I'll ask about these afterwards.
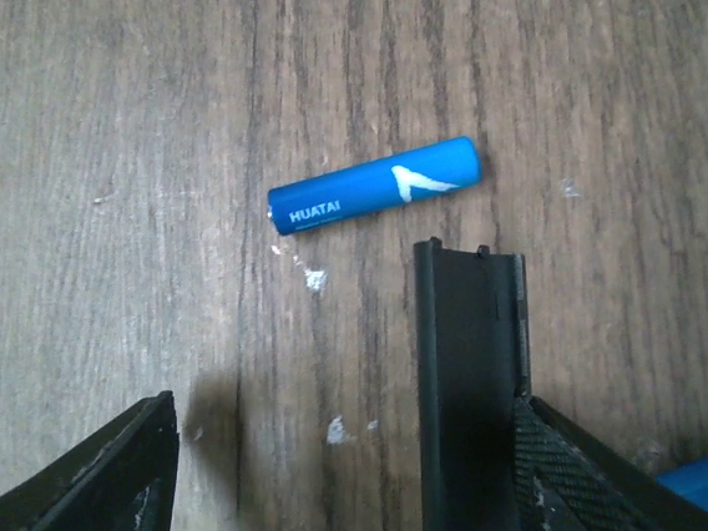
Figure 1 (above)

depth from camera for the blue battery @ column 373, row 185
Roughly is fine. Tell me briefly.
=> Close to 10 cm.
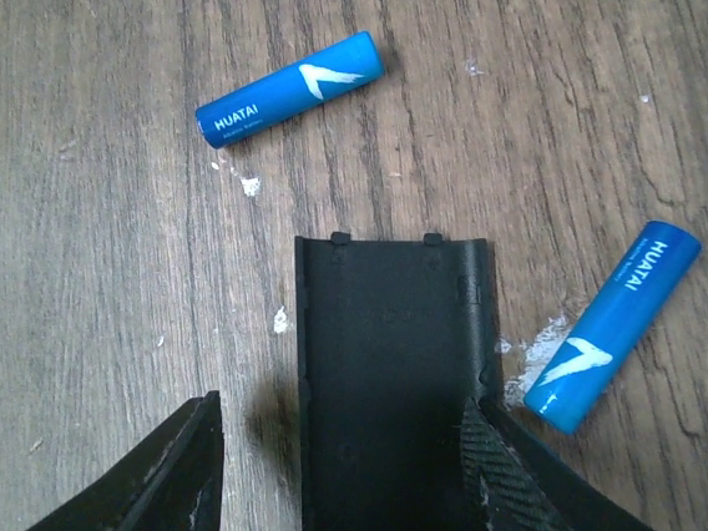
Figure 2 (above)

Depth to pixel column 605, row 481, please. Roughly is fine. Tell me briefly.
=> 9 cm from the camera.
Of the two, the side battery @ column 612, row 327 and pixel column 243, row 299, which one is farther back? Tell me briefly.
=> Pixel column 243, row 299.
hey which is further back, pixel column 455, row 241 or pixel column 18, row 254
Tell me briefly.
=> Pixel column 18, row 254, I'd say.
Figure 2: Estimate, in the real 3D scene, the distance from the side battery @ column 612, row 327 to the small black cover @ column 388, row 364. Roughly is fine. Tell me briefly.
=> Around 4 cm, point to point.
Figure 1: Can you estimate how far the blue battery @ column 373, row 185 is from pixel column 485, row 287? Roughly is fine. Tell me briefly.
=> Approximately 3 cm.
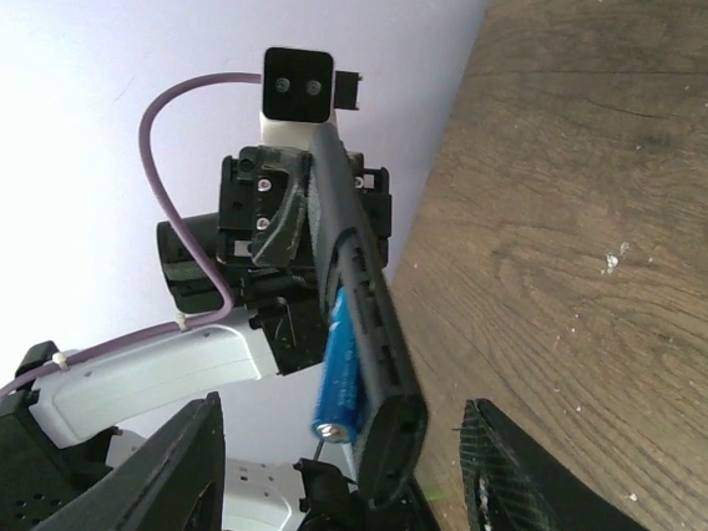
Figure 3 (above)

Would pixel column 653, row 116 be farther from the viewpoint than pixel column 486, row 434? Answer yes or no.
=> Yes.
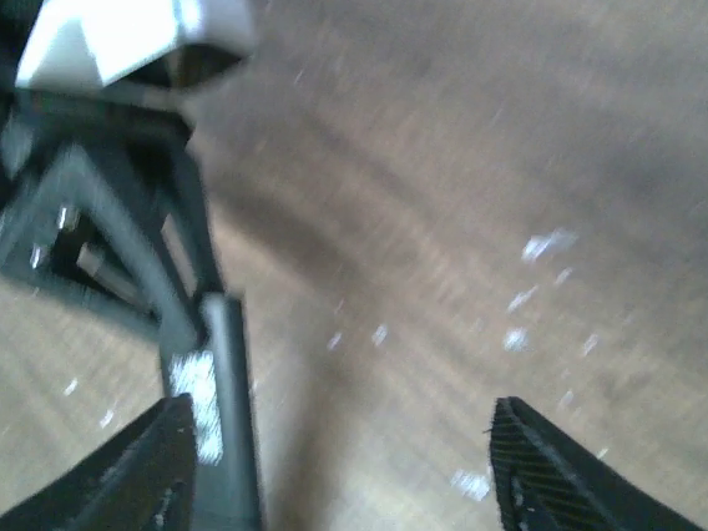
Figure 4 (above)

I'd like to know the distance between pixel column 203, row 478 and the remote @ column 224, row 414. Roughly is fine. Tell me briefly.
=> approx 3 cm
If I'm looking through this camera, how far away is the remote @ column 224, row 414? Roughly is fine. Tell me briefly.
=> The camera is 18 cm from the remote @ column 224, row 414.
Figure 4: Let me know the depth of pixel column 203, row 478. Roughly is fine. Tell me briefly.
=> The camera is 19 cm from pixel column 203, row 478.
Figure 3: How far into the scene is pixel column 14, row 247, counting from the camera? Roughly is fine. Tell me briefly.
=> 64 cm from the camera.
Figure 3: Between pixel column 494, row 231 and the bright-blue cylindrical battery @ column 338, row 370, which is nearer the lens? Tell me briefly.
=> It's the bright-blue cylindrical battery @ column 338, row 370.
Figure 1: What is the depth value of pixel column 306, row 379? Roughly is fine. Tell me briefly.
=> The camera is 10 cm from pixel column 306, row 379.
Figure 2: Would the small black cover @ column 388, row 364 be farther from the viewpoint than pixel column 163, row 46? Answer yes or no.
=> No.
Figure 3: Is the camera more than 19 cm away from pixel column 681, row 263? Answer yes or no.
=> Yes.
